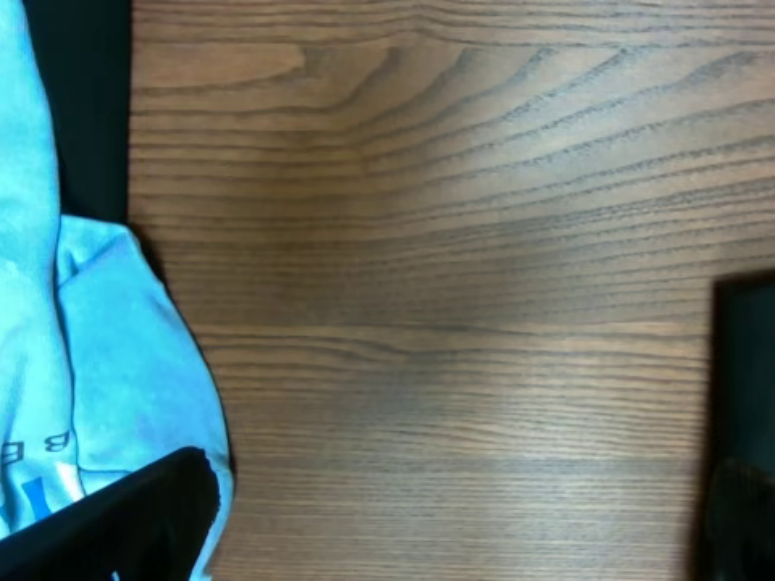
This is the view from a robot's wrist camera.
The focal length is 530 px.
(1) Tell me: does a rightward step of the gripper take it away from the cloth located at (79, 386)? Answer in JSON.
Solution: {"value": true}
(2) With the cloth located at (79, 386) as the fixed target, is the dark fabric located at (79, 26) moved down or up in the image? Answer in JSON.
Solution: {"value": "down"}
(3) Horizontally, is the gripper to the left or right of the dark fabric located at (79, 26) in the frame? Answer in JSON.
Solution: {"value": "right"}
